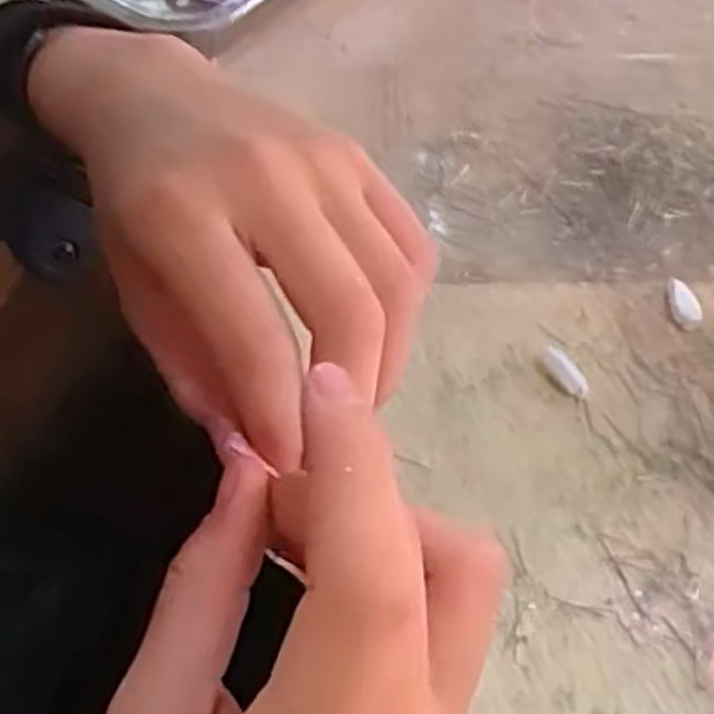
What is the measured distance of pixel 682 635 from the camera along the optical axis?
321 millimetres

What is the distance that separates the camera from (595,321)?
0.398 meters

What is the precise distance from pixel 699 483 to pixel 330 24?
1.052ft

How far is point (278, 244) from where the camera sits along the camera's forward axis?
22.2cm

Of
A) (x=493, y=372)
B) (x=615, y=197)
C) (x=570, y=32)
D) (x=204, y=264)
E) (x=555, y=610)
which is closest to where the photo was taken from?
(x=204, y=264)

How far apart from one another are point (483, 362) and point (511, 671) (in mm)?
124

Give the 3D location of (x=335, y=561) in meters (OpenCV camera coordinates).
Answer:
(-0.003, 0.035, 0.163)

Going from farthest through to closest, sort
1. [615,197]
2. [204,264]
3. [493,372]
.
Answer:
[615,197] → [493,372] → [204,264]

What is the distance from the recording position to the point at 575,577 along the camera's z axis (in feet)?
1.097

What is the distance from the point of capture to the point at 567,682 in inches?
12.36

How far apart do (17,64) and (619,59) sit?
32.5 cm

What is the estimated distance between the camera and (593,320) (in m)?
0.398

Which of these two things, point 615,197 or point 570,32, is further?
point 570,32

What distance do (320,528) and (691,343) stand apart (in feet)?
0.907

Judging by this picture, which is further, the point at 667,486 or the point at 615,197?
the point at 615,197

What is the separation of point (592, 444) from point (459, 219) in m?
0.130

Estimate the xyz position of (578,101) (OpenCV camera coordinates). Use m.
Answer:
(0.118, -0.135, 0.482)

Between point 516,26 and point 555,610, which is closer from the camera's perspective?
point 555,610

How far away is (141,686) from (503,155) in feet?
1.070

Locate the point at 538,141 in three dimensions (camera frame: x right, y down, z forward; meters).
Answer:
(0.092, -0.109, 0.462)

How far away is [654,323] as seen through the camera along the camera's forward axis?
1.308 feet

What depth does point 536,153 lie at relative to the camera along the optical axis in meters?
0.457

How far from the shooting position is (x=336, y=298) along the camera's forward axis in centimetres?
22.0
